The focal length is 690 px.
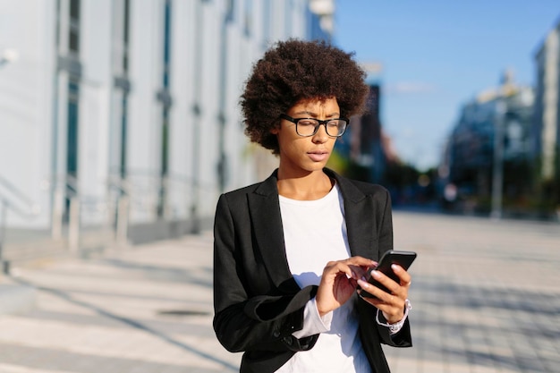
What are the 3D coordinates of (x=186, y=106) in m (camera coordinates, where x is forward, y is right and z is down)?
(24.52, -3.32, -2.83)

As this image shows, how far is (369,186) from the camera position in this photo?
2162mm

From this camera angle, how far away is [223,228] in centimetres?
206

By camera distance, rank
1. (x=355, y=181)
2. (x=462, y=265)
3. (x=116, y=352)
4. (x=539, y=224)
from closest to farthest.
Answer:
(x=355, y=181) → (x=116, y=352) → (x=462, y=265) → (x=539, y=224)

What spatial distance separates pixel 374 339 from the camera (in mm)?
2004

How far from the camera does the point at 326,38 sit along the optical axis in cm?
244

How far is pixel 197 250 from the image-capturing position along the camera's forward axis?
16438 millimetres

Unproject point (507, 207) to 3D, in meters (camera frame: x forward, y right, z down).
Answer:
(49.84, 16.45, 1.55)

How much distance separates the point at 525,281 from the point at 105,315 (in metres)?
7.72

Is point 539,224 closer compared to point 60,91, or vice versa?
point 60,91

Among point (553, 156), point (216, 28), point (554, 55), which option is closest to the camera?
point (216, 28)

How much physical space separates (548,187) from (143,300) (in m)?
43.1

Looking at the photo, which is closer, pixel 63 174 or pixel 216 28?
pixel 63 174

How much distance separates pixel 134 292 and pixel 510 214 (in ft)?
137

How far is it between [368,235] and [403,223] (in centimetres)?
3207

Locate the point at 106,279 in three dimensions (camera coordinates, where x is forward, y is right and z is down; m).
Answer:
(10.91, -2.74, 1.47)

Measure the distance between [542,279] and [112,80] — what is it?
11.6 metres

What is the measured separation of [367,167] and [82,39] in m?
60.1

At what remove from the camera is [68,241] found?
13.1 meters

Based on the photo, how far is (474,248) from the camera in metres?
19.3

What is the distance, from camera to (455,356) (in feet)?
21.2

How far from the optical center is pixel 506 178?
250 feet

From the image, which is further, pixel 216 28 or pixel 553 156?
pixel 553 156
